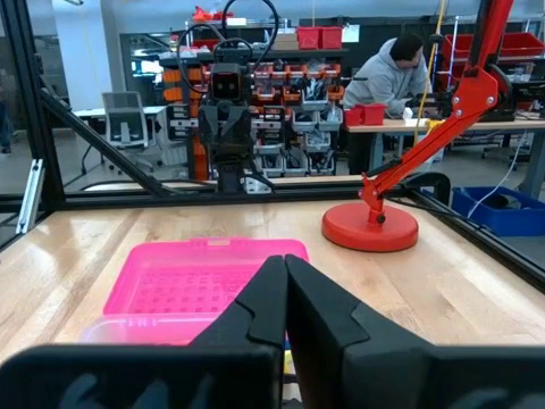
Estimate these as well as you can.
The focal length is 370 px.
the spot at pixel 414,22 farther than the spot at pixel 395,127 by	146 cm
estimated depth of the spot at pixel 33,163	62 cm
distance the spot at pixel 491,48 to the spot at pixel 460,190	244 cm
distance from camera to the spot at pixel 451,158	377 cm
